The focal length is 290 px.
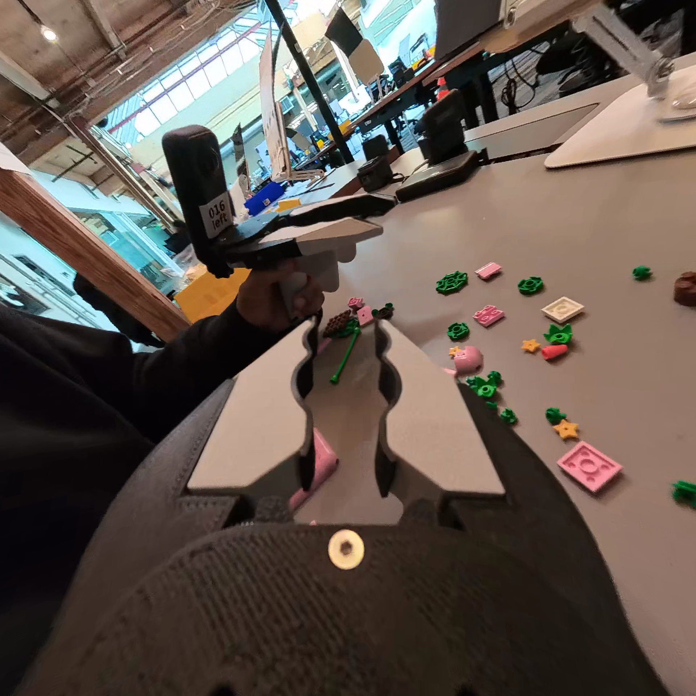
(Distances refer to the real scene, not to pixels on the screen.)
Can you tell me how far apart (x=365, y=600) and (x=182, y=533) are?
0.118ft

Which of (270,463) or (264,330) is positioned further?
(264,330)

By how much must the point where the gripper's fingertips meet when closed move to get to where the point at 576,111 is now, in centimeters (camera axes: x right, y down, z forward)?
(31.0, -30.8, 24.4)

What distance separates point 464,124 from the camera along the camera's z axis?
7.290ft

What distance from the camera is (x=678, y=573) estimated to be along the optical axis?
9.7cm

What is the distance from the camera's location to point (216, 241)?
27.2 centimetres

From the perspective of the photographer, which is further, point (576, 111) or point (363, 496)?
point (576, 111)

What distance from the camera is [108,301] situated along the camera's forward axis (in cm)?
188.4

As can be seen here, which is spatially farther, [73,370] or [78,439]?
[73,370]

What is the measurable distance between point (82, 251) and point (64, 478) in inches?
72.91

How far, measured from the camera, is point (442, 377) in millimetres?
95

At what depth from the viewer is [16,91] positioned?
12.025 ft

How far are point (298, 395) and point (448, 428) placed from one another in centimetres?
4.4

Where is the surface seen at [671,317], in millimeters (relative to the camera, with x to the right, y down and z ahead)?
(170, -16, 153)

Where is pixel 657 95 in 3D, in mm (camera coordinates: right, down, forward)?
(315, -258, 298)

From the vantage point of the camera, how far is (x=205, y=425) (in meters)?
0.078

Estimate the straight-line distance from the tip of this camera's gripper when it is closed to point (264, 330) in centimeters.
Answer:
18.6

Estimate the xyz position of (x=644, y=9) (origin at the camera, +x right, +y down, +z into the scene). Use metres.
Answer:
(1.260, -1.436, 1.240)

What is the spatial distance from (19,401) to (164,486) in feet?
0.962

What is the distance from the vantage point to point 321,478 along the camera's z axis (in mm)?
198

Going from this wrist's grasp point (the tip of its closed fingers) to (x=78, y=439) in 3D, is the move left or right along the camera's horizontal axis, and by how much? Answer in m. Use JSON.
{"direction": "left", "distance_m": 0.241}

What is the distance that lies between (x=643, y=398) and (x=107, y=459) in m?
0.395

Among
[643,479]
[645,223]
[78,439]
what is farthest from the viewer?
[78,439]

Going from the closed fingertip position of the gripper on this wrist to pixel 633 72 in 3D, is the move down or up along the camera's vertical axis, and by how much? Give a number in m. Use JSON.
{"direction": "up", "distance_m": 0.261}

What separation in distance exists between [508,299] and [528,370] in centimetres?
7.1

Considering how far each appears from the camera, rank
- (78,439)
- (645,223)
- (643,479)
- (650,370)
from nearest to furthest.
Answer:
(643,479)
(650,370)
(645,223)
(78,439)

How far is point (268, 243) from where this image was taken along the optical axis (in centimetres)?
23.6
